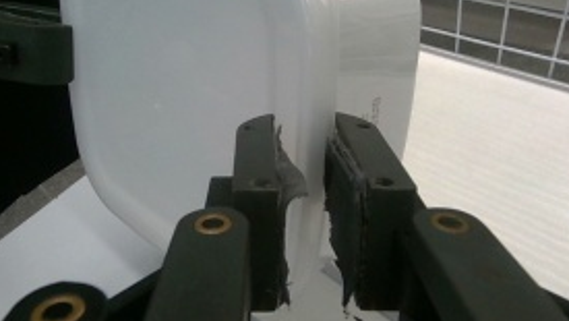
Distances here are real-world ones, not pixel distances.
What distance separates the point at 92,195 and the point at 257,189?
503 mm

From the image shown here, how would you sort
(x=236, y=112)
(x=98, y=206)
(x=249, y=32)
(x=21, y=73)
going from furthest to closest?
(x=98, y=206) → (x=21, y=73) → (x=236, y=112) → (x=249, y=32)

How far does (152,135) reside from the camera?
17.7cm

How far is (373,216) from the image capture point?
0.077m

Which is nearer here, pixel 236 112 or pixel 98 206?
pixel 236 112

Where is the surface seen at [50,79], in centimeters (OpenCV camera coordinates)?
(-9.1, -3.1, 16.8)

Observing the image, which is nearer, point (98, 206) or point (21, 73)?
point (21, 73)

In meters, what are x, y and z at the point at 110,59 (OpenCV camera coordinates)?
(-0.069, -0.040, 0.173)

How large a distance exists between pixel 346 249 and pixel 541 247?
0.419 ft

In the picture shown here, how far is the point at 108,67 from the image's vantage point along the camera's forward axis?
0.575 feet

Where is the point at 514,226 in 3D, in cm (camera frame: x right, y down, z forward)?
(9.2, 2.6, 18.6)

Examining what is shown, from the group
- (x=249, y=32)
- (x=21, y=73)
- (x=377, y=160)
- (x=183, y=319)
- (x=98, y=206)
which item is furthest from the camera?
(x=98, y=206)

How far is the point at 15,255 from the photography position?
1.589 ft

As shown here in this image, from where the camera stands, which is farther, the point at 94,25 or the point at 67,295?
the point at 94,25

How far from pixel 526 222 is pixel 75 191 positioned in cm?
49.4

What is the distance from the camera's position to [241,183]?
0.078 meters

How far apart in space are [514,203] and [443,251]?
14.9 cm

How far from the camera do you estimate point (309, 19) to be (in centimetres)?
9.6

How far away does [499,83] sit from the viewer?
9.48 inches

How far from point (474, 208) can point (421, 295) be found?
13.7cm

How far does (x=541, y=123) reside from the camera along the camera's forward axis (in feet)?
0.718

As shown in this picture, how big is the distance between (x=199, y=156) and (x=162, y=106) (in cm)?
2.4

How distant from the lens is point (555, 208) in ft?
0.620
